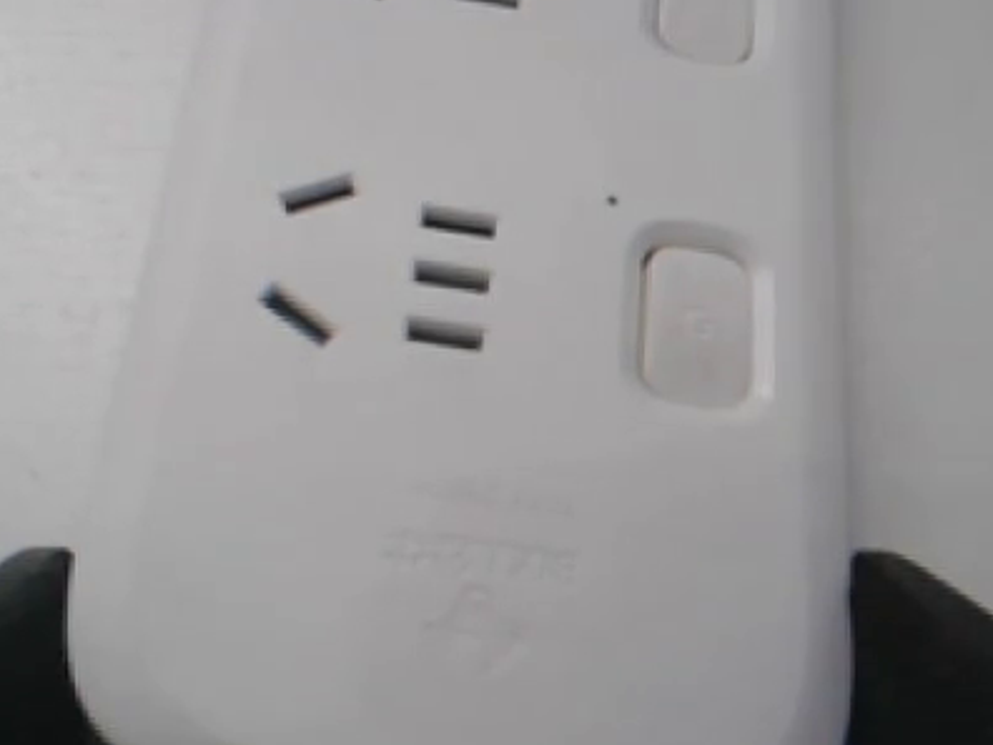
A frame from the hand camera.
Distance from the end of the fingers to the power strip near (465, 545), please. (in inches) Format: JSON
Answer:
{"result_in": 1.1}
